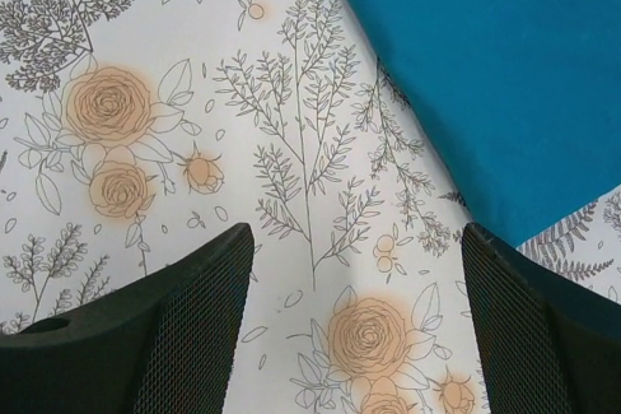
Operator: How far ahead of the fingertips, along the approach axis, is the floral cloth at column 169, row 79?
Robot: 4.5 inches
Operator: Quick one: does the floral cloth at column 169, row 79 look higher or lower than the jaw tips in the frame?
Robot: higher
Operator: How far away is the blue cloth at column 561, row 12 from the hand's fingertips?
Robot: 8.3 inches
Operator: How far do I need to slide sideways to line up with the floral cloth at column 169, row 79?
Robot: 3.7 inches left
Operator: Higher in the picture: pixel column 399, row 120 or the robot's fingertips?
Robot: pixel column 399, row 120
